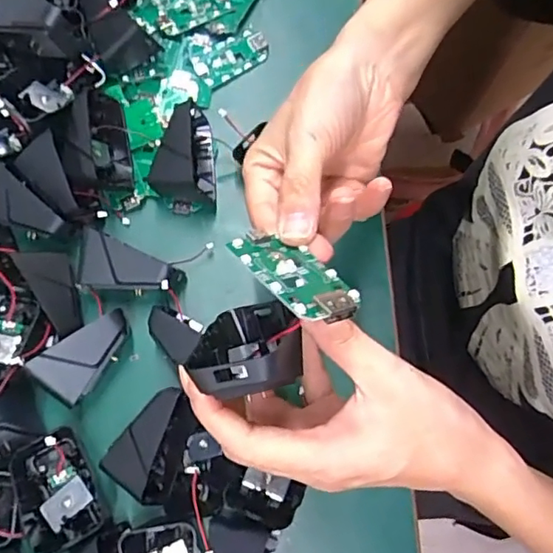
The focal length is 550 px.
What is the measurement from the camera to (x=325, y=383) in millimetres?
290

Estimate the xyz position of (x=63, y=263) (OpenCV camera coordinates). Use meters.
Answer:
(-0.143, -0.008, 0.376)

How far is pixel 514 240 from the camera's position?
0.993 feet

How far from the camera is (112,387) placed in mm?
397

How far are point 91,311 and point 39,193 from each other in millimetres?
89

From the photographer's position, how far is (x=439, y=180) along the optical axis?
3.629 feet

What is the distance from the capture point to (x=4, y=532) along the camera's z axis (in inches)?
13.23

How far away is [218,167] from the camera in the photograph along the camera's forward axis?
0.427 m

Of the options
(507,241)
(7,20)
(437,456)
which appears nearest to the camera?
(437,456)

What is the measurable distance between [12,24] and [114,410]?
0.886 ft

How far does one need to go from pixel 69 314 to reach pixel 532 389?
28.8 centimetres

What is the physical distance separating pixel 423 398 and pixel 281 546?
0.168m

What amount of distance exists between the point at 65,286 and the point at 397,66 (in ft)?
0.814

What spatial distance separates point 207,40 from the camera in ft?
1.498

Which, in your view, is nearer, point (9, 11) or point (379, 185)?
point (379, 185)

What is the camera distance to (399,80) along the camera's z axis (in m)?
0.286

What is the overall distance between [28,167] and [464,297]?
0.322 m

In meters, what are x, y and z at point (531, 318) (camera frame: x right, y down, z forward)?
(0.137, 0.023, 0.292)

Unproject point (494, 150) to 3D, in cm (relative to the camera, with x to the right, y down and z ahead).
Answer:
(12.7, -7.3, 31.7)

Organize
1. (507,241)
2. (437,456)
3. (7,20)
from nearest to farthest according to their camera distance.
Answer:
(437,456), (507,241), (7,20)

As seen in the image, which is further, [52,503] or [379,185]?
[52,503]

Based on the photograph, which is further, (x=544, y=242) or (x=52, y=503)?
(x=52, y=503)

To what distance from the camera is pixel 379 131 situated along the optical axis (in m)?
0.283
